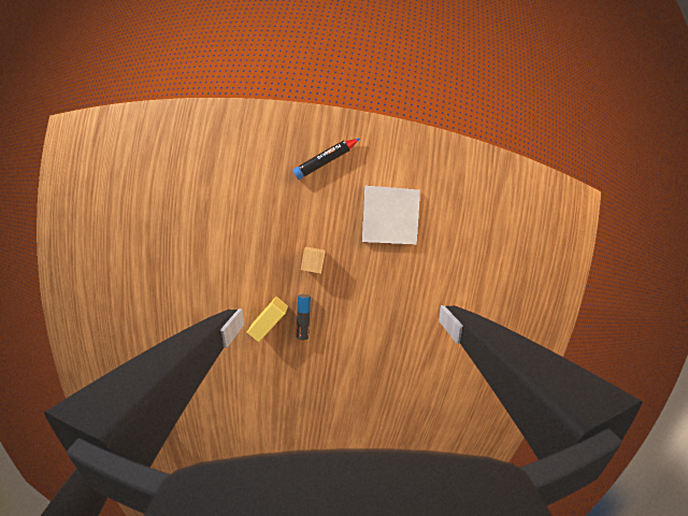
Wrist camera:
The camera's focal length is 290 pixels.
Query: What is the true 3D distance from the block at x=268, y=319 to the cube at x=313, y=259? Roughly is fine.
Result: around 10 centimetres
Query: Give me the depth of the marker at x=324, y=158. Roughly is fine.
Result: around 36 centimetres
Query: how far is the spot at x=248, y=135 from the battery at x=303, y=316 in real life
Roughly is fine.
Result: around 27 centimetres
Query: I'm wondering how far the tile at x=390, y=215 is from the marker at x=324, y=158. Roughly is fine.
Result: around 12 centimetres
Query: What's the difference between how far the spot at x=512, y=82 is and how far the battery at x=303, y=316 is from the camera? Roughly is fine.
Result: around 54 centimetres
